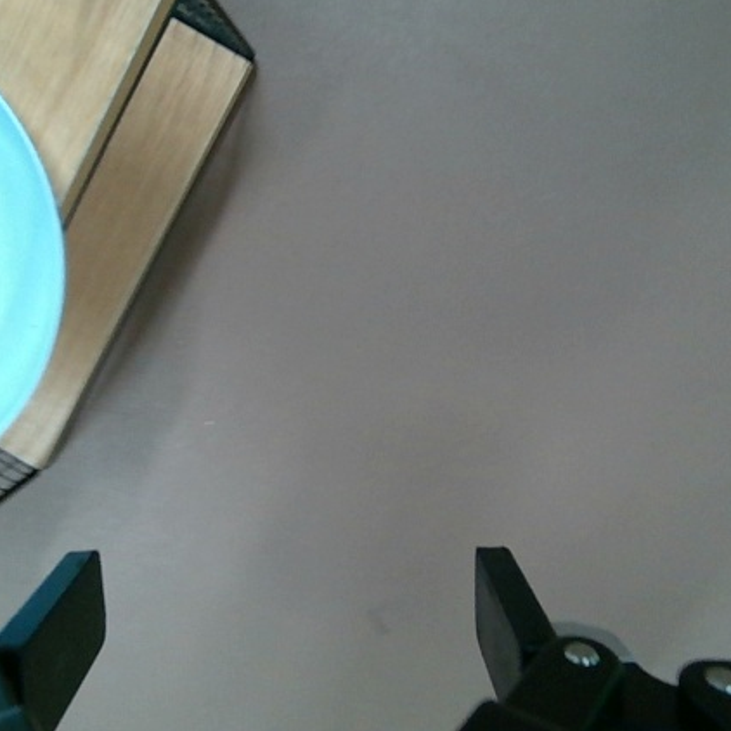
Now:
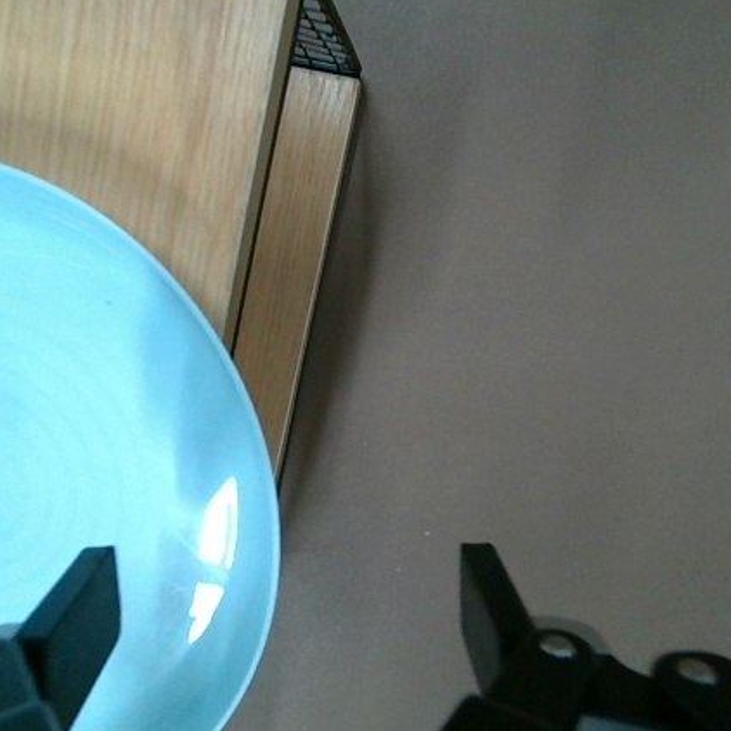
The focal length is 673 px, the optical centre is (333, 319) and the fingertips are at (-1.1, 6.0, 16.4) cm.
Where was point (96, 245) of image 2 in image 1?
out of view
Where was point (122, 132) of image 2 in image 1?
[31, 46]
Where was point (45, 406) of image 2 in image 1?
out of view
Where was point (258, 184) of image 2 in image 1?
[115, 109]
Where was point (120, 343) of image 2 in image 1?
out of view
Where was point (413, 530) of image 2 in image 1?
[201, 417]
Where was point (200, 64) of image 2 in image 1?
[94, 19]
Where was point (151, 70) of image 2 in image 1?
[62, 12]
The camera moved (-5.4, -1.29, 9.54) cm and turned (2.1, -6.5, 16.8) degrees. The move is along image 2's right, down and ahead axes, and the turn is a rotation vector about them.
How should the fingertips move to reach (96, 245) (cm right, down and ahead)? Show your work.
Same point in image 1: out of view, so can't triangulate
Estimated depth ~ 16.7 cm
Right of the camera = (x - centre x) * depth / focal length = (96 - 333) * 16.7 / 673 = -5.9 cm
Down from the camera = (y - centre y) * depth / focal length = (245 - 319) * 16.7 / 673 = -1.8 cm
Offset = (right, down, depth) - fingertips = (-5.9, -1.8, 16.7) - (-1.1, 6.0, 16.4) = (-4.8, -7.8, 0.3) cm
Is that point where the fingertips would close? no
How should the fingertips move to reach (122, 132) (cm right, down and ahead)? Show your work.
Same point in image 1: (31, 46)
Lens distortion: small
With the camera's turn undone = (31, 46) rotated by (-2.1, 6.5, -16.8) degrees = (63, 168)
Shift in x = 63 - 122 = -59 px
Pixels from centre = 63 - 333 = -270 px
Depth = (focal length * move right - pixels from centre * move ahead) / shift = (673 * (-5.4) - (-270) * 9.54) / (-59) = (-3634.2 - (-2575.8)) / (-59) = -1058.4 / (-59) = 17.9 cm
Right of the camera = (x - centre x) * depth / focal length = (122 - 333) * 17.9 / 673 = -5.6 cm
Down from the camera = (y - centre y) * depth / focal length = (132 - 319) * 17.9 / 673 = -5.0 cm
Offset = (right, down, depth) - fingertips = (-5.6, -5.0, 17.9) - (-1.1, 6.0, 16.4) = (-4.5, -11.0, 1.5) cm
Is that point where the fingertips would close? no
